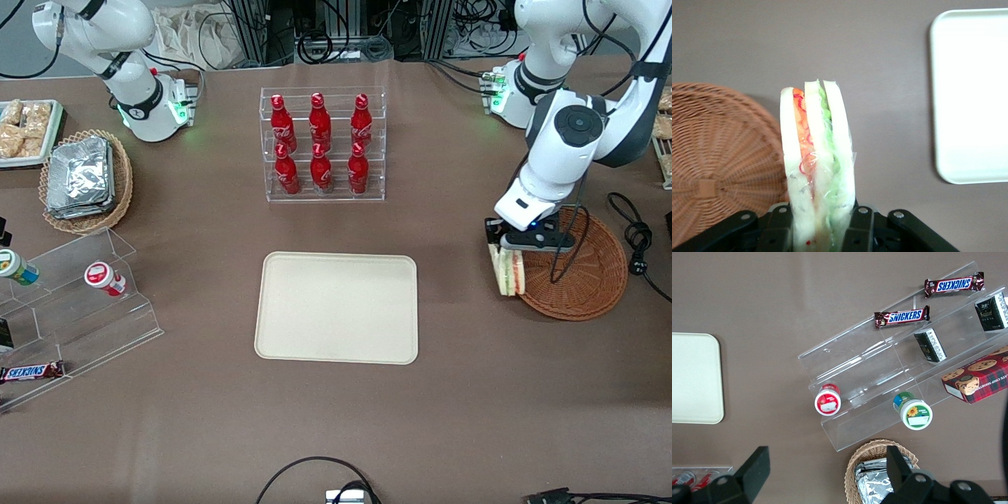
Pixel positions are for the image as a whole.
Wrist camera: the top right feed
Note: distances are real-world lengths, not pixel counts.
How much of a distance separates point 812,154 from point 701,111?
243 mm

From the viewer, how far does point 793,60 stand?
314mm

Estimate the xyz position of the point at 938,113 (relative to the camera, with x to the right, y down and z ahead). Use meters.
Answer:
(0.150, -0.024, 0.315)

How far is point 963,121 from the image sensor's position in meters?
0.316

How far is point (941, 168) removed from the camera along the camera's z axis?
31.3 centimetres

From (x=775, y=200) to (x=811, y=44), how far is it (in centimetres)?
24.3

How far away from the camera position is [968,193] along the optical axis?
319 millimetres

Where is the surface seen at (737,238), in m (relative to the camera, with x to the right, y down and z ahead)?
(-0.052, 0.055, 0.101)

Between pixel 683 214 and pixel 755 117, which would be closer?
pixel 755 117

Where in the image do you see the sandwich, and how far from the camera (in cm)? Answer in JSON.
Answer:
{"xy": [816, 163], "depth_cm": 13.0}

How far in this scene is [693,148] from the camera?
0.956 feet

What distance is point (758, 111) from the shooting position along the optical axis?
9.95 inches

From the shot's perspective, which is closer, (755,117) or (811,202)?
(811,202)

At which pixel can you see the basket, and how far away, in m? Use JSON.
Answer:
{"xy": [719, 168], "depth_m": 0.292}

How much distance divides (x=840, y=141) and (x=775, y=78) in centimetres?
21.8

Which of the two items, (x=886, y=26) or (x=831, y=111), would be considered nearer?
(x=831, y=111)

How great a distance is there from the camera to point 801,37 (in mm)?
314

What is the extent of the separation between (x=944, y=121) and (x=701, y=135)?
364 mm

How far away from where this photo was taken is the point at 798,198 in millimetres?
118
